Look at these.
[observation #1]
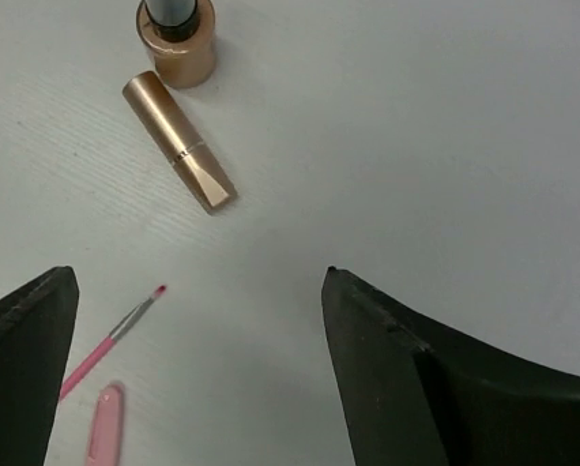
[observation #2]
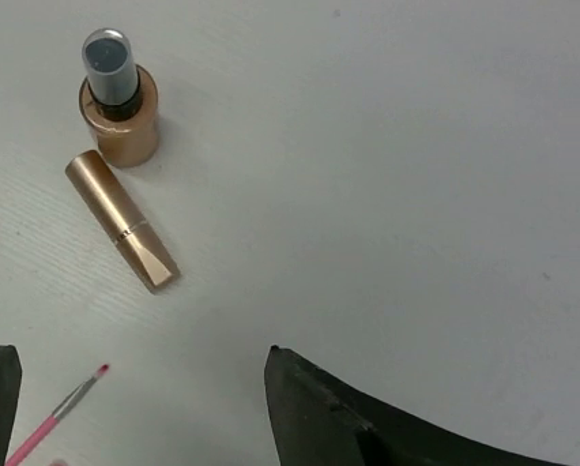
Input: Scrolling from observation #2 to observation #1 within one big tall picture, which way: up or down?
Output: Down.
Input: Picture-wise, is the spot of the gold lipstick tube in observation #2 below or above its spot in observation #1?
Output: Below.
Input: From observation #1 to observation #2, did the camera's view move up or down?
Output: Up.
